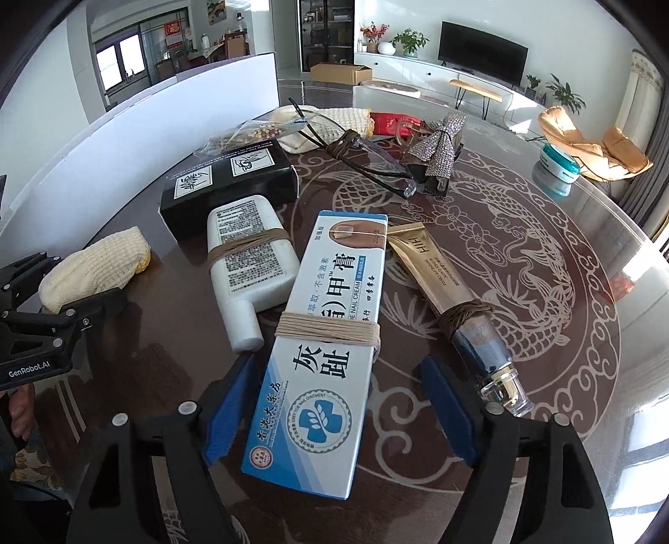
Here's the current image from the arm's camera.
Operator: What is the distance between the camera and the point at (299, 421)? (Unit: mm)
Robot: 85
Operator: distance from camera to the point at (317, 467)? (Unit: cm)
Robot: 7.4
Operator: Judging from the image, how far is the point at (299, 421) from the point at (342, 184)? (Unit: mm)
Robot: 181
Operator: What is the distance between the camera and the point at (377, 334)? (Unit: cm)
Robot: 10.3
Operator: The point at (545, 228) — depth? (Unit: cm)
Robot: 18.3
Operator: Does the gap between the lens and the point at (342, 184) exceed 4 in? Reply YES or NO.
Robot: YES
